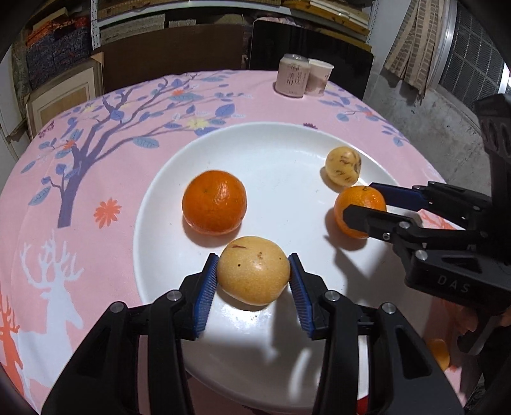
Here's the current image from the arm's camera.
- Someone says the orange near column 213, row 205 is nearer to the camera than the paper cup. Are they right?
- yes
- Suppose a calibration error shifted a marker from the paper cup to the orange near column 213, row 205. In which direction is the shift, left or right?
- left
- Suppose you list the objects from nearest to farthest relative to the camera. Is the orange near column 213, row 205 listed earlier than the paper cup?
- yes
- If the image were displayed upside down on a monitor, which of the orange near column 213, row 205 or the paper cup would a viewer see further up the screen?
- the orange
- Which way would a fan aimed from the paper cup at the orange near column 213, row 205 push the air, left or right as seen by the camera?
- left
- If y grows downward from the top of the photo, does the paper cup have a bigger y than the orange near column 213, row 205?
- no
